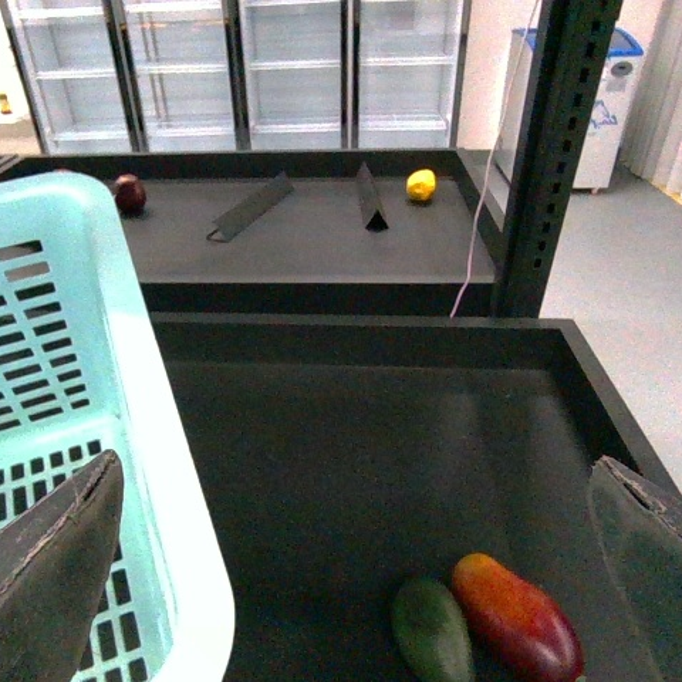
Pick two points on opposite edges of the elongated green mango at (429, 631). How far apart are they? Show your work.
Actual size ≈ 5.9 cm
Endpoints: (394, 636), (467, 626)
Apparent size = √((467 - 394)² + (636 - 626)²) = 74 px
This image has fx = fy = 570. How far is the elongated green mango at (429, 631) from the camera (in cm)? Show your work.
Depth = focal length × actual size / apparent size = 570 × 5.9 / 74 = 45.4 cm
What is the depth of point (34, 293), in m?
0.343
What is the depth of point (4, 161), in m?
1.573
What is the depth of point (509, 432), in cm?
70.8
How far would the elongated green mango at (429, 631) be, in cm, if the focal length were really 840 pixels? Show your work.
Depth = focal length × actual size / apparent size = 840 × 5.9 / 74 = 67.0 cm
